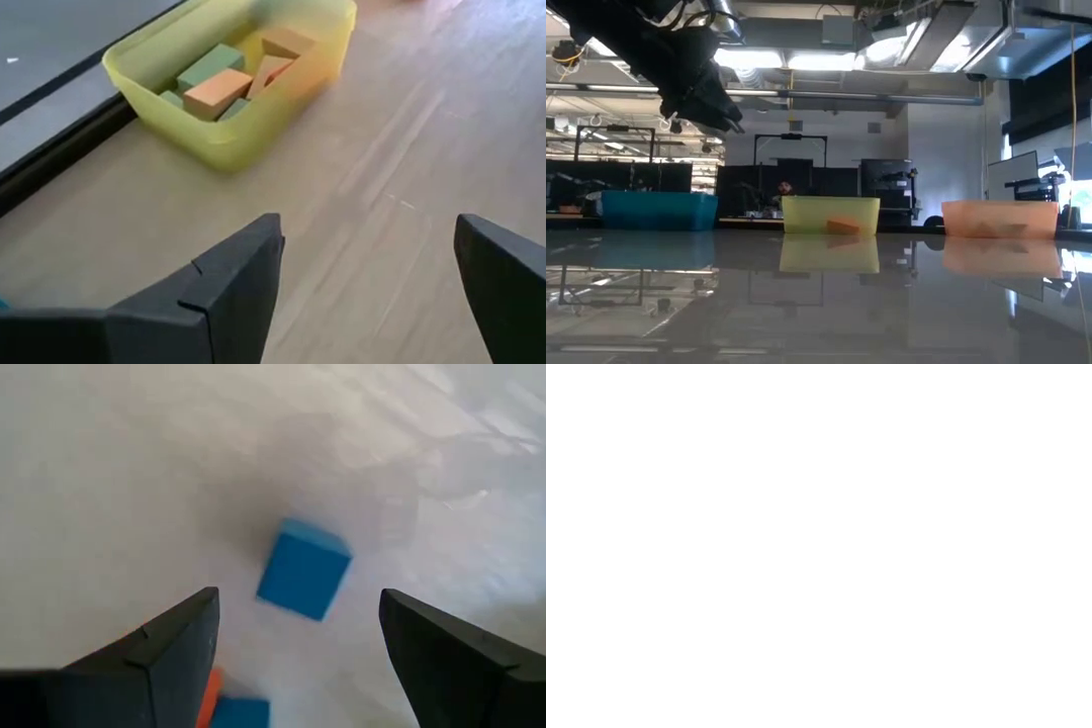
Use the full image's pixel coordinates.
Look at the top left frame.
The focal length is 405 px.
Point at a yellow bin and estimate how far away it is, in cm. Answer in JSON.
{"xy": [156, 62], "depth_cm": 34.1}
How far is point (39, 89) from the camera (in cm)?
154.6
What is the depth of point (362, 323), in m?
0.25
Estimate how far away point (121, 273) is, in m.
0.27
